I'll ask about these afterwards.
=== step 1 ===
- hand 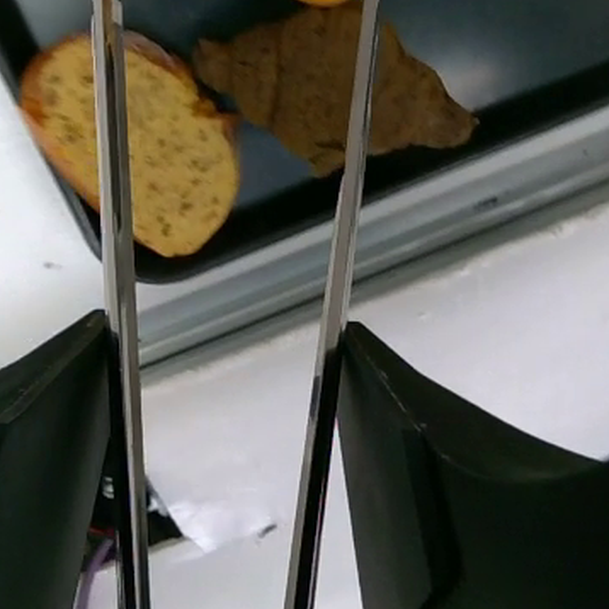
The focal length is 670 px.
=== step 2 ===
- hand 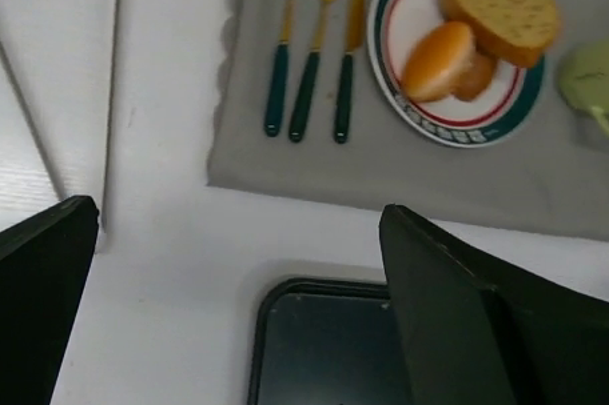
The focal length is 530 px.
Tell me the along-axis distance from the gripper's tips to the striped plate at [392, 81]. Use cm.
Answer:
27.2
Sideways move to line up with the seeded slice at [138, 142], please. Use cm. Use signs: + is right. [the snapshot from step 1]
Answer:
-4.4
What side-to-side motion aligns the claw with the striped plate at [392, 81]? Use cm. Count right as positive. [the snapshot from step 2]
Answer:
+12.7
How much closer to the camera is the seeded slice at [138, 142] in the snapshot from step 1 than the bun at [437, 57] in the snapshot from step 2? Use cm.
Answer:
16.6
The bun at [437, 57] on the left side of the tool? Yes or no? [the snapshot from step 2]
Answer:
no
